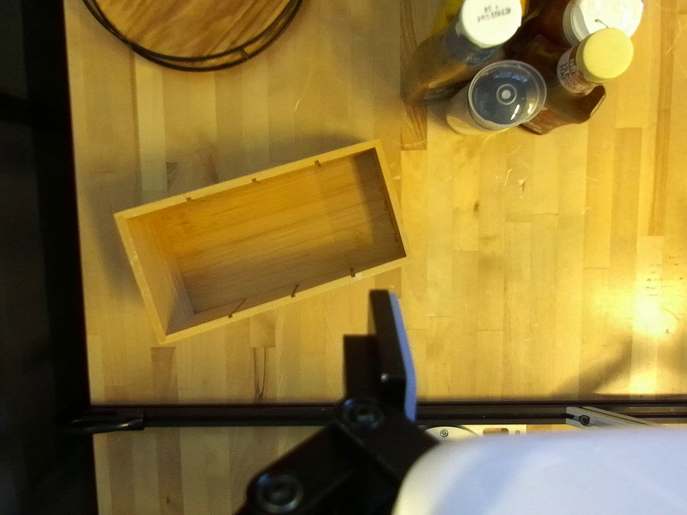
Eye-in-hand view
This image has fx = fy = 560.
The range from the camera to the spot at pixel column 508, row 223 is 60.9 centimetres.
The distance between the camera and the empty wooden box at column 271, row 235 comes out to 59.9 centimetres.
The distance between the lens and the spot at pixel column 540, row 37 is 48.7 centimetres.
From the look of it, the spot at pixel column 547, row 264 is 61.4 centimetres from the camera.
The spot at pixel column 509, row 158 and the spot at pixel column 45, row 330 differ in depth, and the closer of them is the spot at pixel column 509, row 158.
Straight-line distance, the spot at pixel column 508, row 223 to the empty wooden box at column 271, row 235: 25.7 centimetres.
